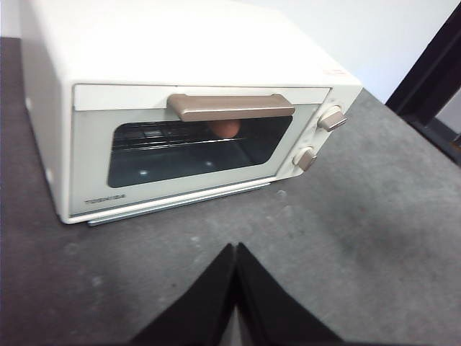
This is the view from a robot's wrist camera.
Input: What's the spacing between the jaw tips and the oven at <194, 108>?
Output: Roughly 18.0 cm.
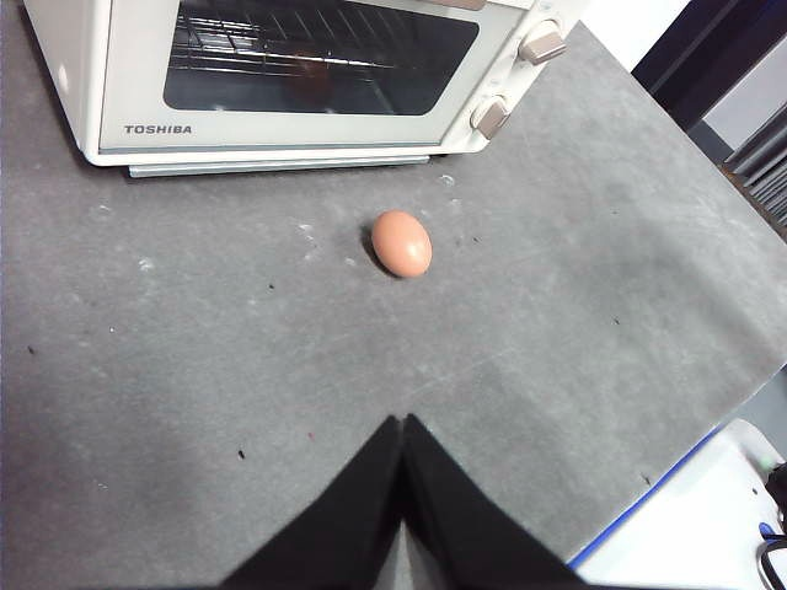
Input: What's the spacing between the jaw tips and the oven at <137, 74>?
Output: Roughly 28.5 cm.
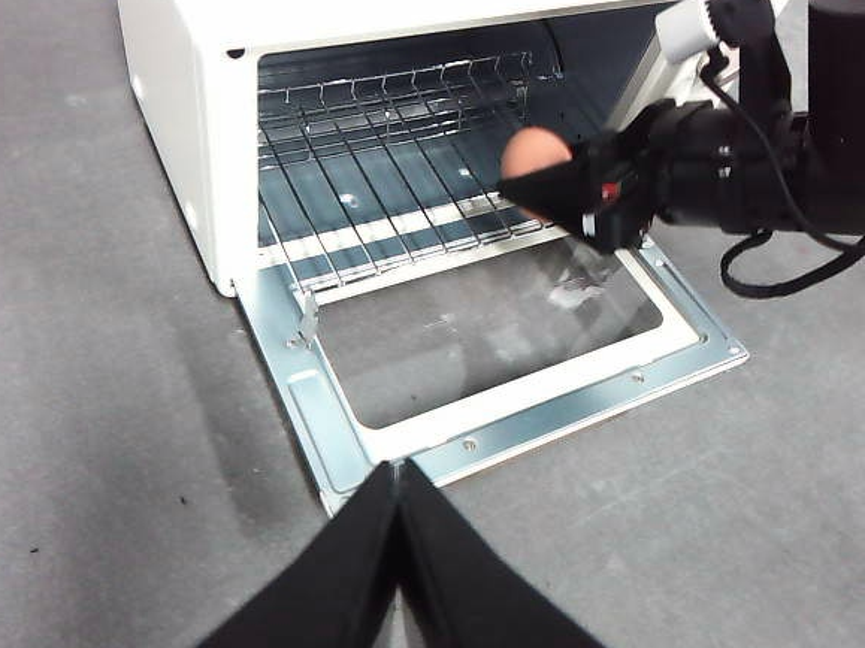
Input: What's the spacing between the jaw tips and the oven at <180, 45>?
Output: Roughly 25.0 cm.
